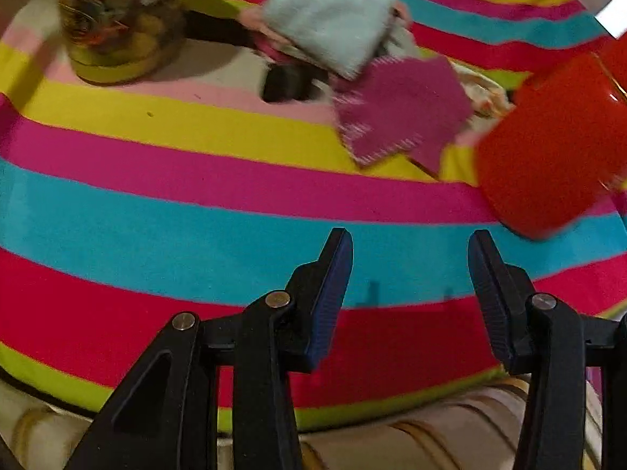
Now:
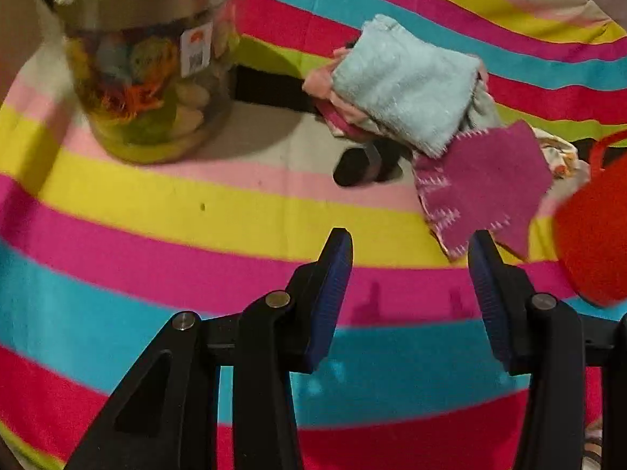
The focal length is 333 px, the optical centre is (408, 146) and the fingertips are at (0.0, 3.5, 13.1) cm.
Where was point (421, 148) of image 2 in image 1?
[336, 70]
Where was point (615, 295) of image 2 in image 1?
[539, 224]
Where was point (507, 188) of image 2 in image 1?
[421, 111]
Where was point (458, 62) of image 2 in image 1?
out of view
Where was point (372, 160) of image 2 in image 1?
[292, 80]
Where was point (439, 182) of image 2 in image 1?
[353, 100]
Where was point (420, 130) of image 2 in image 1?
[334, 53]
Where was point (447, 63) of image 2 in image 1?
[365, 0]
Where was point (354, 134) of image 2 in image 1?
[280, 60]
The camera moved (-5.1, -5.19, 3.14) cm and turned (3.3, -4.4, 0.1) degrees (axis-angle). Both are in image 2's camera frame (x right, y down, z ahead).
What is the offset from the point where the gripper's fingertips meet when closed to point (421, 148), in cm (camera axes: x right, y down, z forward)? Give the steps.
Same point in image 1: (336, 70)
Lens distortion: small
Corrected for the turn = (336, 70) rotated by (-3.3, 4.4, -0.1) degrees = (363, 91)
Parallax in x = 363 − 421 = -58 px
Pixels from centre = 363 − 408 = -45 px
Depth = (focal length × move right − pixels from centre × move ahead) ÷ parallax = (333 × (-5.1) − (-45) × 3.14) ÷ (-58) = (-1698.3 − (-141.3)) ÷ (-58) = -1557 ÷ (-58) = 26.8 cm
Right of the camera = (x − centre x) × depth ÷ focal length = (421 − 408) × 26.8 ÷ 333 = 1.0 cm
Down from the camera = (y − centre y) × depth ÷ focal length = (148 − 146) × 26.8 ÷ 333 = 0.2 cm
From the fingertips = (right, down, depth) − fingertips = (1.0, 0.2, 26.8) − (0.0, 3.5, 13.1) = (1.0, -3.3, 13.7) cm
If I closed now, would that point be between the fingertips? no
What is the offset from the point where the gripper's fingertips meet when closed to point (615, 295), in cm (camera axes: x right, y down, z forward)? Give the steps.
Same point in image 1: (539, 224)
Lens distortion: too large to triangulate
Depth by eye ≈ 24.5 cm
Right of the camera ≈ 19.4 cm
Down from the camera ≈ 14.1 cm
From the fingertips = (right, down, depth) − fingertips = (19.4, 14.1, 24.5) − (0.0, 3.5, 13.1) = (19.4, 10.6, 11.4) cm
If I closed now, would that point be between the fingertips? no
